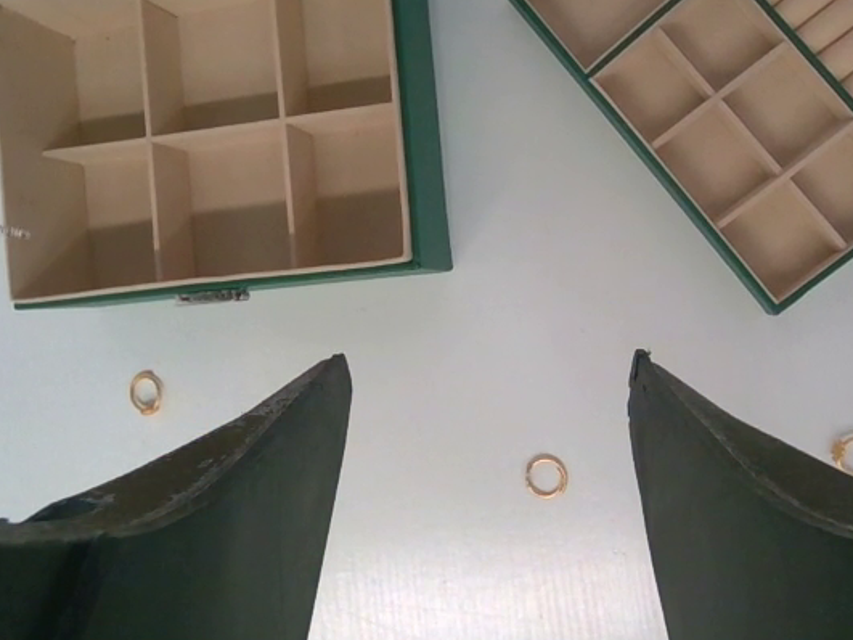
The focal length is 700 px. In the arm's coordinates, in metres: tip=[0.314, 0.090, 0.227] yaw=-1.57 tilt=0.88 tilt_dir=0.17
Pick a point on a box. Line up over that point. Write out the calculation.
Box: at (802, 74)
Where the gripper would land: (572, 313)
Error right in the image: about 0.109 m
Error up in the image: about 0.116 m
Image right, in the arm's axes = (cos(yaw), sin(yaw)) = (cos(-1.57), sin(-1.57)) = (0.001, -1.000)
Image up, in the arm's axes = (-sin(yaw), cos(yaw)) = (1.000, 0.001)
Move = error right * image right + error up * image up = 0.109 * (0.001, -1.000) + 0.116 * (1.000, 0.001) = (0.116, -0.109) m
Goal = tip + move = (0.314, 0.090) + (0.116, -0.109) = (0.430, -0.019) m
Length of the move = sqrt(0.116^2 + (-0.109)^2) = 0.159 m
Lined up already (within 0.02 m)? 0.159 >= 0.02, so no
